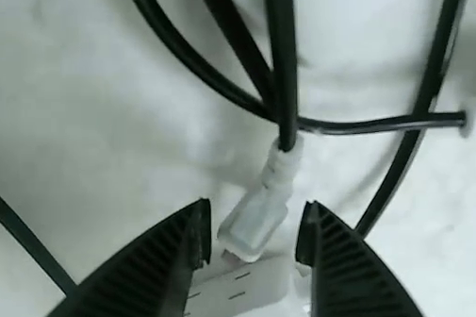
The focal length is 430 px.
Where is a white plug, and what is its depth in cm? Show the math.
Pixel: (245, 233)
Edges: (253, 186), (287, 208)
Apparent span = sqrt((287 - 253)^2 + (208 - 186)^2) = 40 px
Physical span: about 1.2 cm
Distance = focal length * physical span / apparent span = 430 * 1.2 / 40 = 12.9 cm
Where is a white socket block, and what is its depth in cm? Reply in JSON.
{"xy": [245, 313], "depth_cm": 13.7}
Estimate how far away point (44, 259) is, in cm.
15.3
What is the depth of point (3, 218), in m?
0.138
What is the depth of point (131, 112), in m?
0.121
